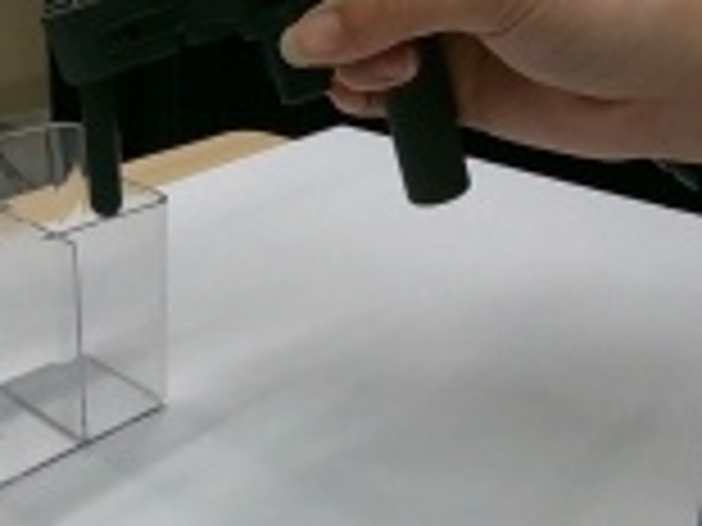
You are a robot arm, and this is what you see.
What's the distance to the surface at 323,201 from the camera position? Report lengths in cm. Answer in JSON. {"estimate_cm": 60.9}
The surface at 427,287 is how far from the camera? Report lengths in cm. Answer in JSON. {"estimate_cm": 50.3}
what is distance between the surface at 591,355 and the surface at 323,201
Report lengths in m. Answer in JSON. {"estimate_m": 0.217}
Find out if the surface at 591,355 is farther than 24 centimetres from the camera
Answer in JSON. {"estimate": true}
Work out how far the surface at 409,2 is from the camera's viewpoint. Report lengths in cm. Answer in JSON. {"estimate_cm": 29.2}
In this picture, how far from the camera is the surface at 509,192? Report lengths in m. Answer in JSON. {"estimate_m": 0.651}
